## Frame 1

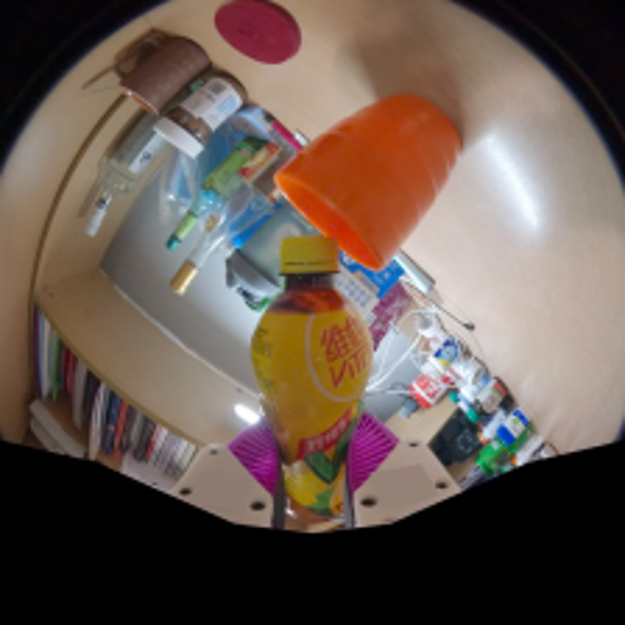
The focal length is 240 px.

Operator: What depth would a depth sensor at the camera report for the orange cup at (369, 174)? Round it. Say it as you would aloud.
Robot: Eight centimetres
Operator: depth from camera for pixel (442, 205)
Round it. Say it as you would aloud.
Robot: Nineteen centimetres
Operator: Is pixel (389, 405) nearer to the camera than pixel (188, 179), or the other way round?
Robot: Pixel (188, 179)
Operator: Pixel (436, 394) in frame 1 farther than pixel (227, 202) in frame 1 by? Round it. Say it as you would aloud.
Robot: Twenty-eight centimetres
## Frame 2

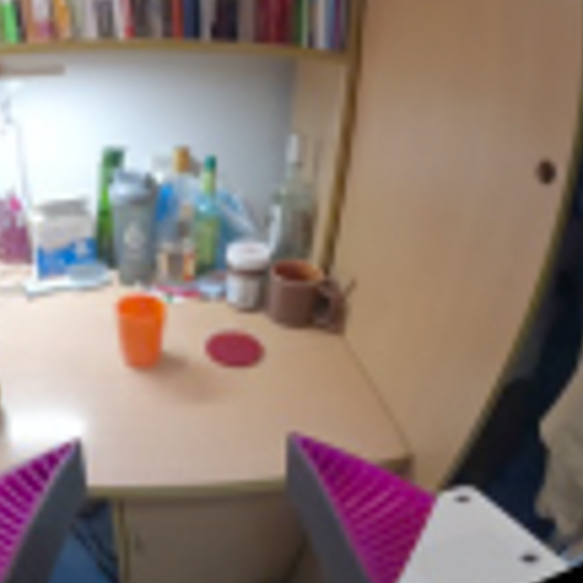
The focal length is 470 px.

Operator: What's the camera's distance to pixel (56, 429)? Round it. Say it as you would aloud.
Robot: Fifty-four centimetres
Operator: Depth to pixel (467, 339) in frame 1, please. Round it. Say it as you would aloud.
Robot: Forty-four centimetres
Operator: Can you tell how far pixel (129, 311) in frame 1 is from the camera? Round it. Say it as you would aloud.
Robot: Forty-six centimetres
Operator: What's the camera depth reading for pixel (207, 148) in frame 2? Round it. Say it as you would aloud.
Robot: One hundred ten centimetres
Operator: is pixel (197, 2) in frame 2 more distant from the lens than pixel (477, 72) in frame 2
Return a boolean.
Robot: True
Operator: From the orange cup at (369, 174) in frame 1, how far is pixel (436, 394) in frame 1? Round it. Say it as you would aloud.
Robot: Sixty-eight centimetres
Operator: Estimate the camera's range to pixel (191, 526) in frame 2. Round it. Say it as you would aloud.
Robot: Eighty-eight centimetres
